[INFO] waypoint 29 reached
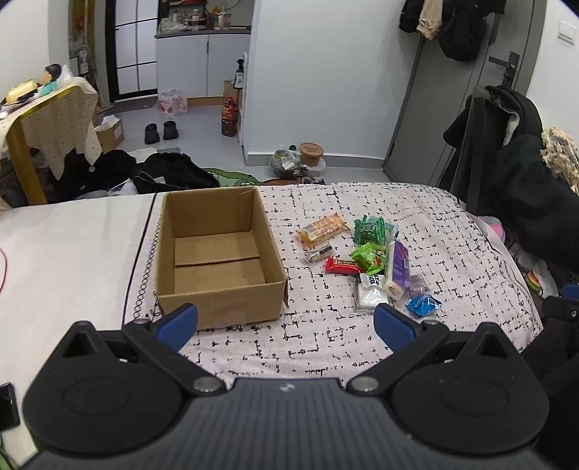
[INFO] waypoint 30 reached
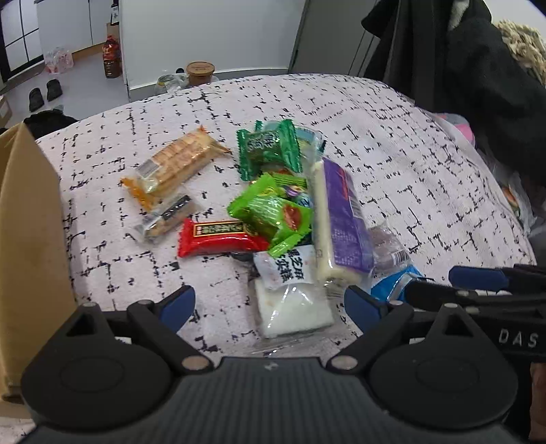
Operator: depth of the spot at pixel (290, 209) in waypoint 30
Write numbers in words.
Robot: eighteen centimetres
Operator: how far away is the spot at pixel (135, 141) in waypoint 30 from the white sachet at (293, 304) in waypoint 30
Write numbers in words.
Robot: twenty-four centimetres
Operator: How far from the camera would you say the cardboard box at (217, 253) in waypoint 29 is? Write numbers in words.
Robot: forty-four centimetres
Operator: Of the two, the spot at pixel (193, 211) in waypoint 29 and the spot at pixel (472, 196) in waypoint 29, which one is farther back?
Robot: the spot at pixel (472, 196) in waypoint 29
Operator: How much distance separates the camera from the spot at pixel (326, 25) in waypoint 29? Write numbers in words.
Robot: one hundred two centimetres
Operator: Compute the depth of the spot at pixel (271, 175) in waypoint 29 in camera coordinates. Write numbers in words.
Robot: one hundred forty-six centimetres
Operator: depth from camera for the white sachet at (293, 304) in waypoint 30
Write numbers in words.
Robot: sixteen centimetres
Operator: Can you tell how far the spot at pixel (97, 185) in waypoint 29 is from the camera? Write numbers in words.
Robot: one hundred twelve centimetres
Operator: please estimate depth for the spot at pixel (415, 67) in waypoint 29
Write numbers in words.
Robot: one hundred nineteen centimetres
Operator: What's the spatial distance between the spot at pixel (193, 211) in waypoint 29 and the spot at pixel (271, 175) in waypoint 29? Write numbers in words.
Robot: one hundred eight centimetres
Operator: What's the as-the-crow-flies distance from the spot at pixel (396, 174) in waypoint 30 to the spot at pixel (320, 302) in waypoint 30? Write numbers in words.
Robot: nineteen centimetres
